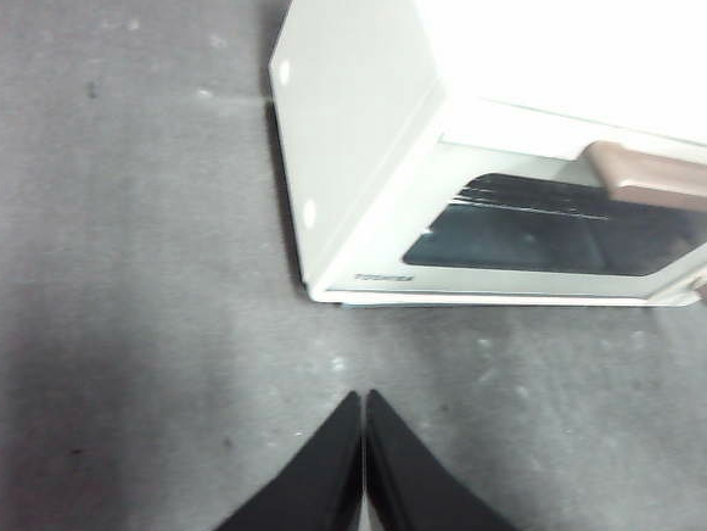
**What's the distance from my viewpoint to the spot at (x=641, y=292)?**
Approximately 0.448 m

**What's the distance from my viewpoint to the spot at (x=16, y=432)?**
Approximately 0.271 m

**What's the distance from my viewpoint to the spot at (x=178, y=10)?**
Approximately 0.479 m

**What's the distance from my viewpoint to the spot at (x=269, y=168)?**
Approximately 0.425 m

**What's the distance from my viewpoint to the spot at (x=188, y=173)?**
Approximately 0.393 m

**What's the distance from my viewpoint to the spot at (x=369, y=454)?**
Approximately 0.102 m

